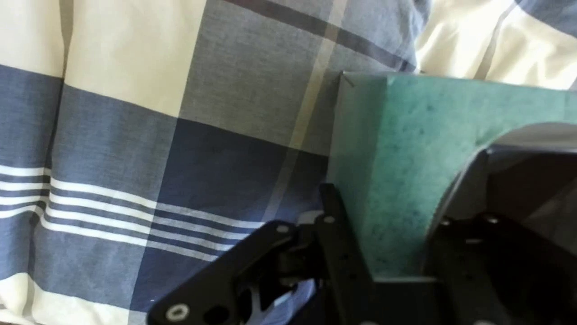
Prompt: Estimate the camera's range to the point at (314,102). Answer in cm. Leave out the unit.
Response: 22.0

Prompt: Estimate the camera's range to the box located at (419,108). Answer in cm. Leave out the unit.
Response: 10.3

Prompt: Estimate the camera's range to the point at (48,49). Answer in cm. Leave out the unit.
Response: 18.7

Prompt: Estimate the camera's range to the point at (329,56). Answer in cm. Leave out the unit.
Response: 21.4

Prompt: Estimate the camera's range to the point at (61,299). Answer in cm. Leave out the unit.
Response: 24.2

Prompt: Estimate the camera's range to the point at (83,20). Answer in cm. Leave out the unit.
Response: 18.5

